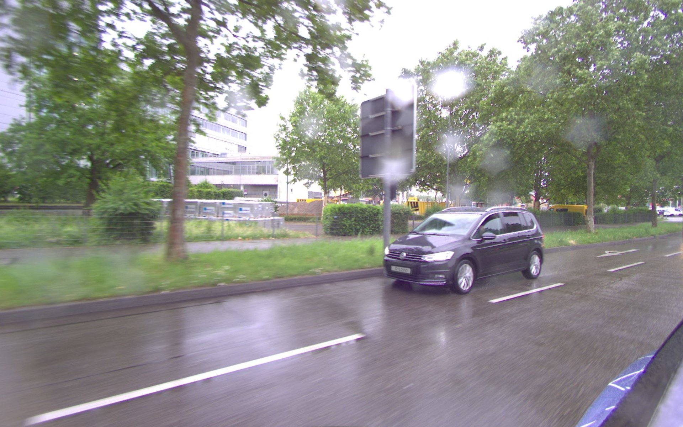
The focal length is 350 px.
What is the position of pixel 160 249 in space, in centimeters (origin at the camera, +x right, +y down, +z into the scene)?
(-388, 86, 776)

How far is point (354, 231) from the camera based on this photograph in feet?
66.3

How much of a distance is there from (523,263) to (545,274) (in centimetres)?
152

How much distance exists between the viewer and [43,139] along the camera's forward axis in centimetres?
1919

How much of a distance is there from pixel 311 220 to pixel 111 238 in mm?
22853

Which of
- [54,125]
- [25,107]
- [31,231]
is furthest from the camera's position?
[25,107]

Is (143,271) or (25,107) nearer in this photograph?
(143,271)

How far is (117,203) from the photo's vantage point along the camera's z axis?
1379cm

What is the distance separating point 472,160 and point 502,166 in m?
2.15

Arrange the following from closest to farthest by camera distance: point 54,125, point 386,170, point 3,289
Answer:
point 3,289 < point 386,170 < point 54,125

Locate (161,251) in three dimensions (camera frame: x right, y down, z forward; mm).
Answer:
(-3978, 919, 8000)

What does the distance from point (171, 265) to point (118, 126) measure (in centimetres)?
578

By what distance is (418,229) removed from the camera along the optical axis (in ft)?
26.3

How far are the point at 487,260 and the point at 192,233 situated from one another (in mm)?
12868

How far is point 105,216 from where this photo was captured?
532 inches

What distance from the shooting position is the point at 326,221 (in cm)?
1999

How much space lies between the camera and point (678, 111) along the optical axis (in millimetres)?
20864

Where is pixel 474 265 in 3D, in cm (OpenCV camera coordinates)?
(266, 105, 682)

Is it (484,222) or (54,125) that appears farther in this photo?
(54,125)

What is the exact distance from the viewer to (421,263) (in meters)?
6.67

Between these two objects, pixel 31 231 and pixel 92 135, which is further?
pixel 92 135

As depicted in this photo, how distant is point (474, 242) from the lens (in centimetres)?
690

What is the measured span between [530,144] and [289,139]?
19130 millimetres
